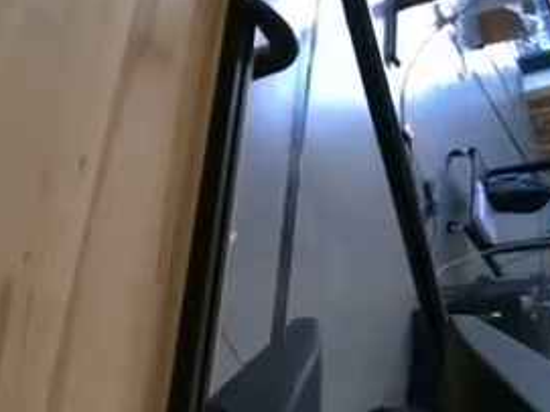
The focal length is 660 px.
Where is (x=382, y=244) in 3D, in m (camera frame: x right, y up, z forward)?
(0.464, -0.165, 2.777)

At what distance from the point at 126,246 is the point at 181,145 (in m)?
0.099

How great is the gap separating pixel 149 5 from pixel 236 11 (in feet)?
0.334

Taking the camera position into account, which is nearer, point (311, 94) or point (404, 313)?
point (311, 94)

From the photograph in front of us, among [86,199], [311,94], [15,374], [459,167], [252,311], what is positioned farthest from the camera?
[459,167]

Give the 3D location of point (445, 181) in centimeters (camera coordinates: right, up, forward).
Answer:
(93.2, 13.2, 351.6)

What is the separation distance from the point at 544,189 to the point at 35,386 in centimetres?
348.9

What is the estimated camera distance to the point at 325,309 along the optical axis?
7.554 feet

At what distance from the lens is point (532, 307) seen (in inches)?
108.02

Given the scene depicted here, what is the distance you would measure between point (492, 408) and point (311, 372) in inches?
0.91

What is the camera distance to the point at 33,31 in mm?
412

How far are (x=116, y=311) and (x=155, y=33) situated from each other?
0.692 ft

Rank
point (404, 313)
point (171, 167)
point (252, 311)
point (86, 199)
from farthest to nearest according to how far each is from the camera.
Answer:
1. point (404, 313)
2. point (252, 311)
3. point (171, 167)
4. point (86, 199)

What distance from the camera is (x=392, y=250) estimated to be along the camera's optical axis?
284.5 centimetres

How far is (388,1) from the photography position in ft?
10.607

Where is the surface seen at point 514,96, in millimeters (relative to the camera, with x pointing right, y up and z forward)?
(1880, 858, 5026)

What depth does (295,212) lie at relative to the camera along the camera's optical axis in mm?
2240

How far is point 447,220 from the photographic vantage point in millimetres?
3454

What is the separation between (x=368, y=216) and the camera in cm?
270.7

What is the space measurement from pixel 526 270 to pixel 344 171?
1.567 m

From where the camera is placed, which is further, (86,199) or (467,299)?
(467,299)

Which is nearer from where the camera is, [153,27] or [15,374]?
[15,374]

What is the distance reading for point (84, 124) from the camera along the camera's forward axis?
17.05 inches
